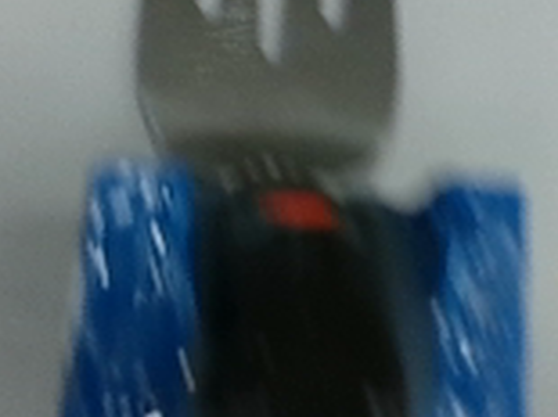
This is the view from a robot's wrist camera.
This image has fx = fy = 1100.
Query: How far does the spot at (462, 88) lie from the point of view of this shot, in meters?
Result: I'd estimate 0.183 meters.
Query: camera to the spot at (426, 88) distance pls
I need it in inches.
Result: I'd say 7.2 inches.
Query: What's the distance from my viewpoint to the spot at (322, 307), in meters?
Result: I'd estimate 0.111 meters.
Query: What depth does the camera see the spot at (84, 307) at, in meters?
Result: Estimated at 0.115 meters.
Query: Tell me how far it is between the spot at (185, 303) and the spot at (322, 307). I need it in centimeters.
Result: Just about 1.5 centimeters.
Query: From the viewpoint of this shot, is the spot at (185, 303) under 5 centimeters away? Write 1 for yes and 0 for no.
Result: 0
